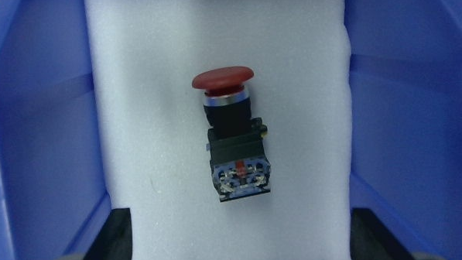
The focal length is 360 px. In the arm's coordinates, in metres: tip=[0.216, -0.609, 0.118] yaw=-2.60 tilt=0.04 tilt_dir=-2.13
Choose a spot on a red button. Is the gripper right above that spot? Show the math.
Red button: pixel (220, 81)
Spot straight below the gripper: (234, 170)
Error right in the picture: about -0.007 m
Error up in the picture: about 0.056 m
Picture right, in the arm's axes = (cos(yaw), sin(yaw)) = (cos(-2.60), sin(-2.60)) = (-0.857, -0.516)
Picture up, in the arm's axes = (-sin(yaw), cos(yaw)) = (0.516, -0.857)
Move = error right * picture right + error up * picture up = -0.007 * (-0.857, -0.516) + 0.056 * (0.516, -0.857) = (0.035, -0.044) m
Target = tip + move = (0.216, -0.609) + (0.035, -0.044) = (0.251, -0.653) m
Distance to move = sqrt(0.035^2 + (-0.044)^2) = 0.056 m
Lined up (within 0.02 m)? 0.056 >= 0.02, so no
